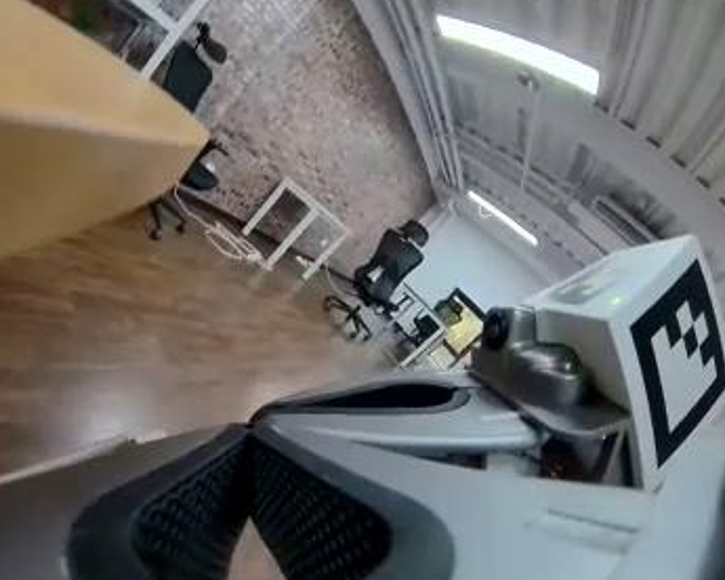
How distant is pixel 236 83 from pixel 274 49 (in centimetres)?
42.6

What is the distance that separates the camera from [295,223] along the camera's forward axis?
382.2cm

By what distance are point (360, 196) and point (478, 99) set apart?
1.93 m

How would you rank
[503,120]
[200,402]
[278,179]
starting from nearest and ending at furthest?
[200,402] < [278,179] < [503,120]

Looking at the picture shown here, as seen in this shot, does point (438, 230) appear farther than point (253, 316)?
Yes

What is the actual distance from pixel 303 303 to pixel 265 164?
1.41 m

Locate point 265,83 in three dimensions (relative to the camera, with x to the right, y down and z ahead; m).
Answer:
(-0.693, -1.732, 2.252)

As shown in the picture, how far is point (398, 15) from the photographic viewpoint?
7.867 feet

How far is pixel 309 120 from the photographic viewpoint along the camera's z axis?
287.9cm

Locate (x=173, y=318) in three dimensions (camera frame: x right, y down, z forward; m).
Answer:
(-0.782, 0.132, 1.171)

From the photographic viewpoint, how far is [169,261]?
58.15 inches

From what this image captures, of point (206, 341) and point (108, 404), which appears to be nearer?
point (108, 404)

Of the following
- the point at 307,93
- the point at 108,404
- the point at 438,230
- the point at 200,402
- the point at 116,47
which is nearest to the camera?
the point at 108,404

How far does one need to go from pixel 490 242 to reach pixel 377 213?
7.656ft

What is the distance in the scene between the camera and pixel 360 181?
4153mm

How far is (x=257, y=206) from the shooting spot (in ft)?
10.39

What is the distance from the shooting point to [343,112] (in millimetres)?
3122

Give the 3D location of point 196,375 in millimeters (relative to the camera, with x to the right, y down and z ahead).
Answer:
(-597, 333, 1052)

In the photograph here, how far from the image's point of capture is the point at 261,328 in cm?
179.7

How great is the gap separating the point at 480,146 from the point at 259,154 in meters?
3.00

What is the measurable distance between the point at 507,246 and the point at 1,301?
654.3 centimetres

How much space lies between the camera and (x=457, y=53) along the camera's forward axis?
2.85m

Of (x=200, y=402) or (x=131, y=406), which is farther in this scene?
(x=200, y=402)
